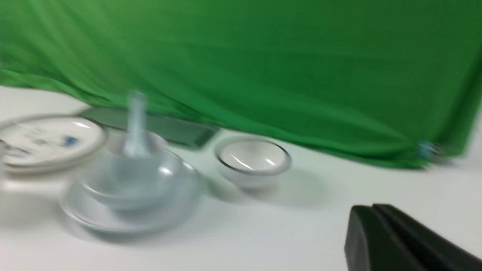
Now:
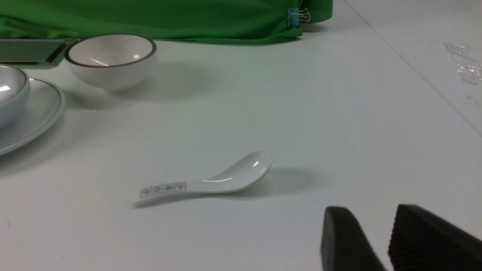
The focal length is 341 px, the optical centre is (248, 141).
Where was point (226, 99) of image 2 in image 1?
[342, 222]
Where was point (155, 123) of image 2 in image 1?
[273, 230]
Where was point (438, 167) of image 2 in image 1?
out of view
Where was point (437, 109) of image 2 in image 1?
out of view
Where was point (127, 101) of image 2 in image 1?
[252, 200]
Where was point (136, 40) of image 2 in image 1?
[274, 149]
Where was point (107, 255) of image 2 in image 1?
out of view
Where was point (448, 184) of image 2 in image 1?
out of view
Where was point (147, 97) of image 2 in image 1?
[269, 201]
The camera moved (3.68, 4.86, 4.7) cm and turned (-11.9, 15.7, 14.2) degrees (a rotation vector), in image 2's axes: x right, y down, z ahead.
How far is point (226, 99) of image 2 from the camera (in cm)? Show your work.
Same point in image 1: (342, 222)
Lens distortion: small
Without the rotation = (342, 222) rotated by (11.9, -15.7, -14.2) degrees = (253, 136)
Disparity in y = 136 − 99 = 37 px
Pixels from centre = 136 − 141 = -5 px
Depth = (focal length × move down − pixels from centre × move ahead) / disparity = (341 × 4.86 − (-5) × 4.7) / 37 = (1657.26 − (-23.5)) / 37 = 1680.76 / 37 = 45.4 cm
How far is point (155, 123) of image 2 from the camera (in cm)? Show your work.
Same point in image 1: (273, 230)
Lens distortion: small
Without the rotation = (273, 230) rotated by (11.9, -15.7, -14.2) degrees = (192, 161)
Disparity in y = 161 − 123 = 38 px
Pixels from centre = 161 − 141 = 20 px
Depth = (focal length × move down − pixels from centre × move ahead) / disparity = (341 × 4.86 − 20 × 4.7) / 38 = (1657.26 − 94) / 38 = 1563.26 / 38 = 41.1 cm
